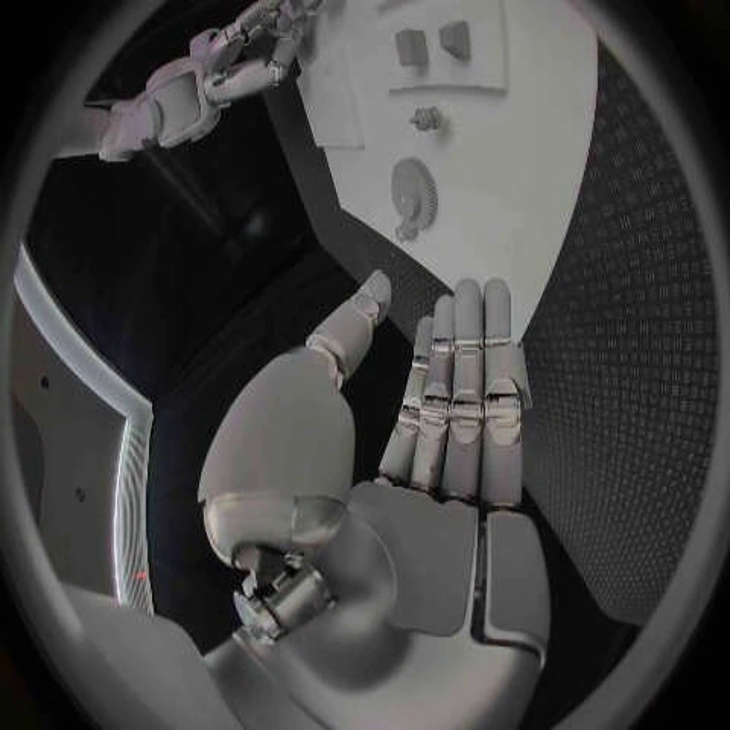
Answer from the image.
**Question:** camera to the spot at (463, 148) distance pls
(Unit: centimetres)
**Answer:** 9.7 cm.

**Question:** Is the spot at (434, 196) set back farther from the camera than the spot at (528, 206)?
**Answer:** Yes.

**Question:** Work out how far the spot at (522, 286) is from the spot at (528, 206). (Unit: centimetres)
**Answer:** 4.8 cm.

**Question:** Can you see whether the spot at (533, 368) or the spot at (446, 172) is farther from the camera?
**Answer:** The spot at (533, 368).

**Question:** the depth at the spot at (475, 195) (centimetres)?
**Answer:** 11.2 cm.

